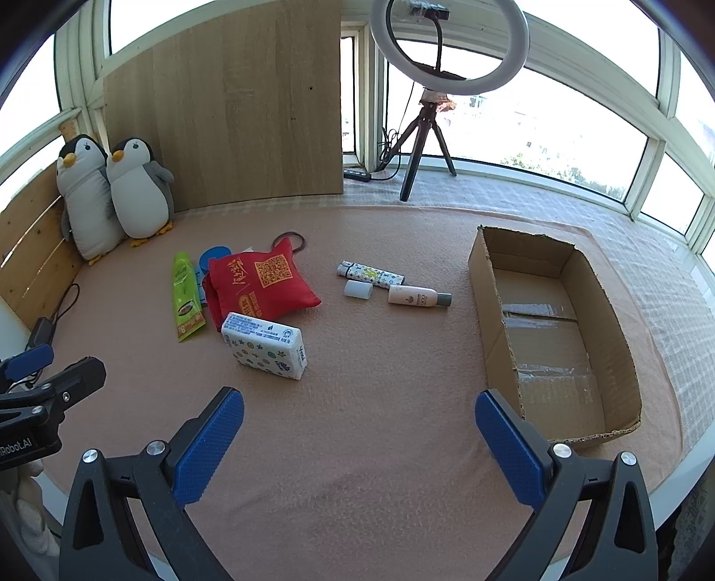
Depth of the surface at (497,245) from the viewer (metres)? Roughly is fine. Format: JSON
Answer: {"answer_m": 0.32}
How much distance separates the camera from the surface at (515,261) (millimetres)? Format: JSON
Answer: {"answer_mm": 336}
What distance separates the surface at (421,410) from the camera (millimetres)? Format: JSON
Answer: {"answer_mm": 240}
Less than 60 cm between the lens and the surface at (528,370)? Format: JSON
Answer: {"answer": true}
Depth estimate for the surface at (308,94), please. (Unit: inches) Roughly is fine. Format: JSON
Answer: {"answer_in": 14}
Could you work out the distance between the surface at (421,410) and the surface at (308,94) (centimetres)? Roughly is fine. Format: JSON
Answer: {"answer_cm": 50}
